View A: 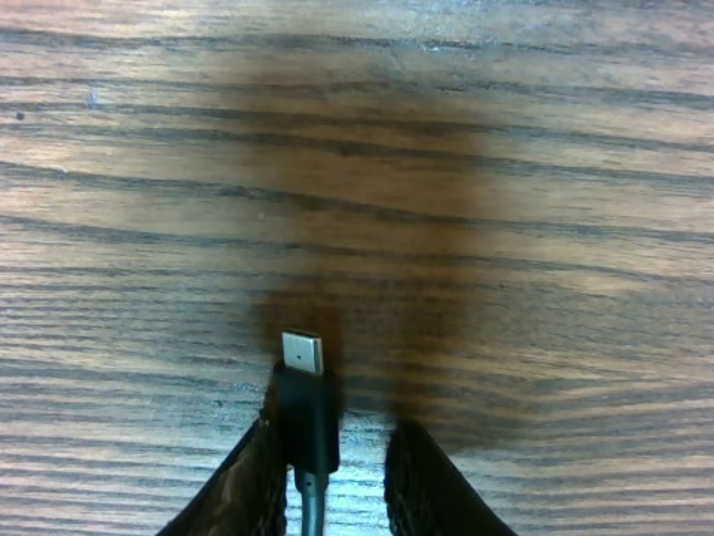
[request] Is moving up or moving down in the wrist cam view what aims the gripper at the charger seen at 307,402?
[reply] up
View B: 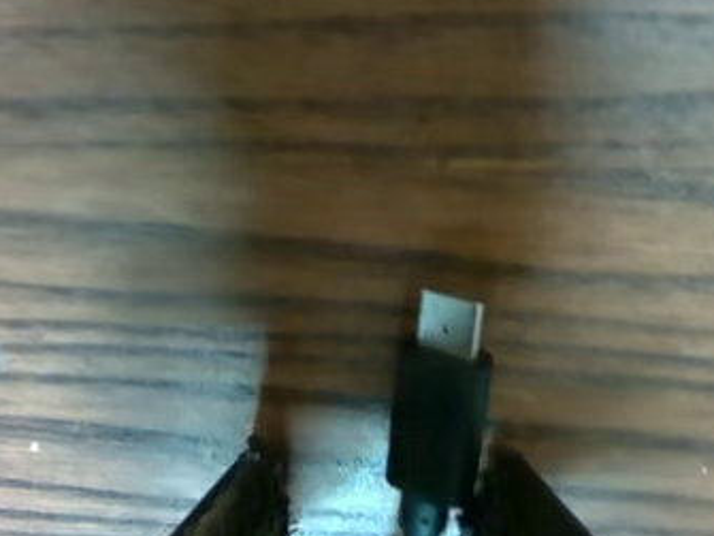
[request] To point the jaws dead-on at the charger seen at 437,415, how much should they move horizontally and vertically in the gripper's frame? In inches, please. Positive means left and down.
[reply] -0.2, -0.5
